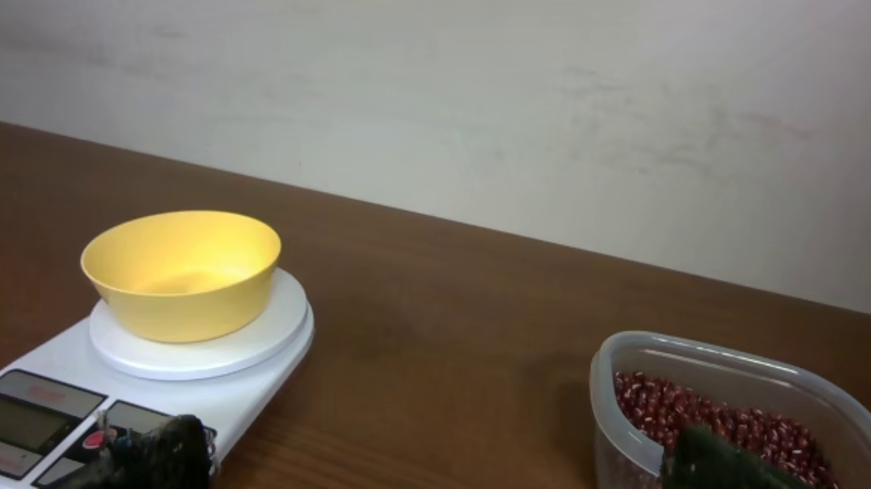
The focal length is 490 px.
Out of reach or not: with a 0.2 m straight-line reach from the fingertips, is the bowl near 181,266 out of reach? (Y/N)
Y

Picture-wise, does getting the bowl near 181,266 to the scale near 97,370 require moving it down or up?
down

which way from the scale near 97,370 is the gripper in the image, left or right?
right

